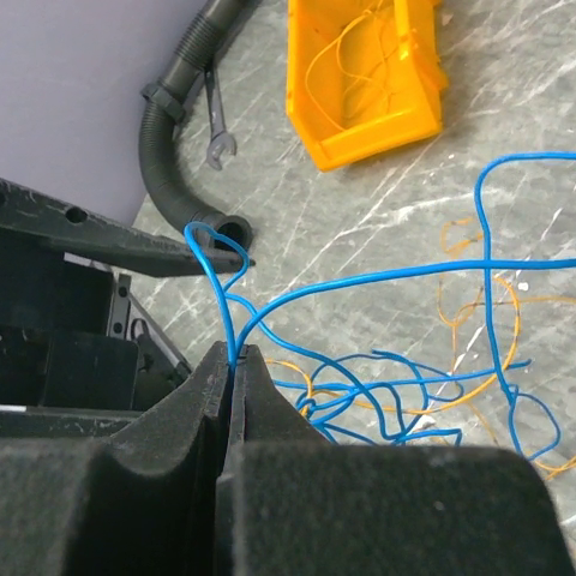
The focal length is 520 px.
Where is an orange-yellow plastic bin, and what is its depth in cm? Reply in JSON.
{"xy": [365, 83], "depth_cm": 51.2}
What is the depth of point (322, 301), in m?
0.497
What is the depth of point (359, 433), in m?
0.441
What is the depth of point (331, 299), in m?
0.490
